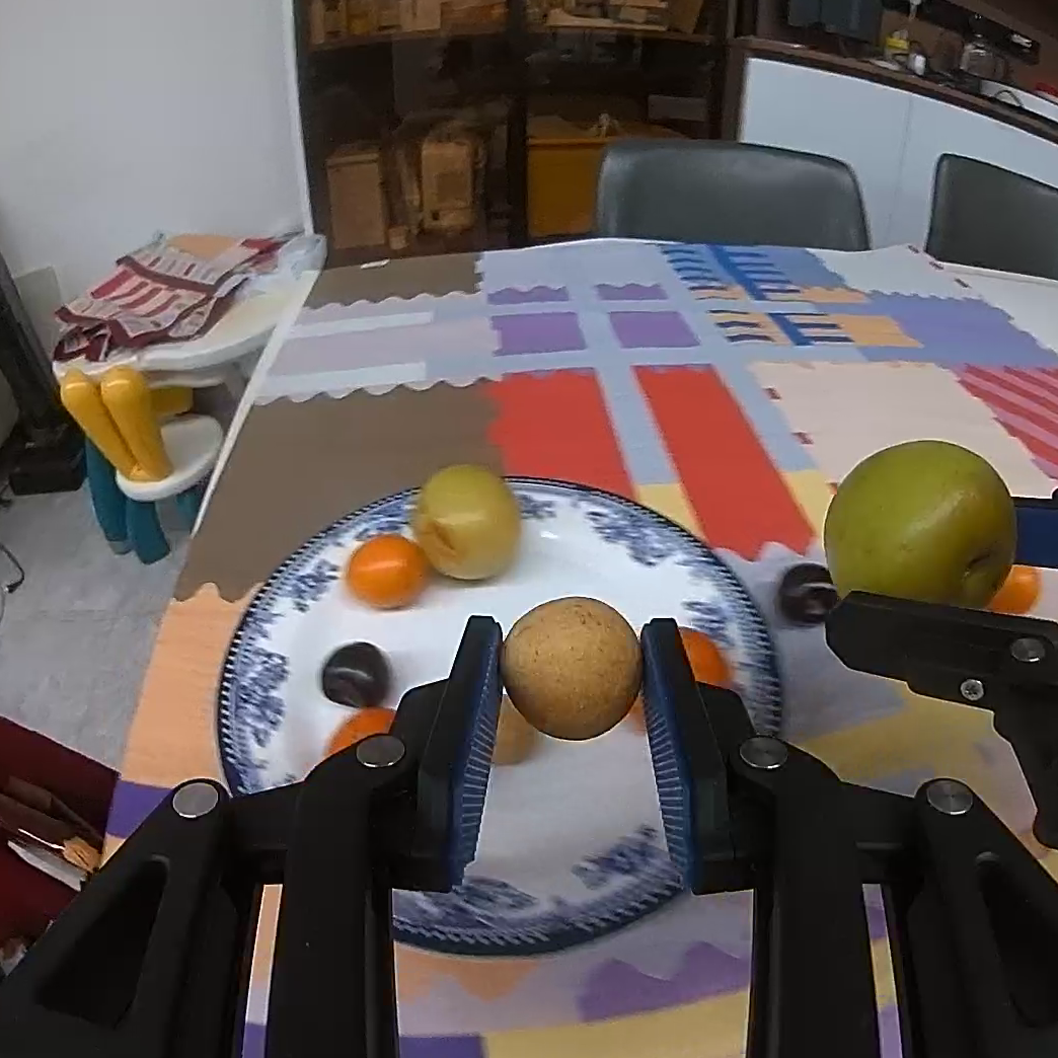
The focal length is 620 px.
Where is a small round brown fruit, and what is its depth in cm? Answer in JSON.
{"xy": [572, 668], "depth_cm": 10.7}
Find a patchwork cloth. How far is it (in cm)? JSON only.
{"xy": [711, 421], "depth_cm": 38.0}
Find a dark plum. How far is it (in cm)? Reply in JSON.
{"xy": [808, 592], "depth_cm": 24.7}
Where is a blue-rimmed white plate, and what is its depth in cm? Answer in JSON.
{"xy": [578, 560], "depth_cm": 28.2}
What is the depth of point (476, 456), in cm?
34.7
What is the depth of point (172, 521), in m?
1.265
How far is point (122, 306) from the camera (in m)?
1.020
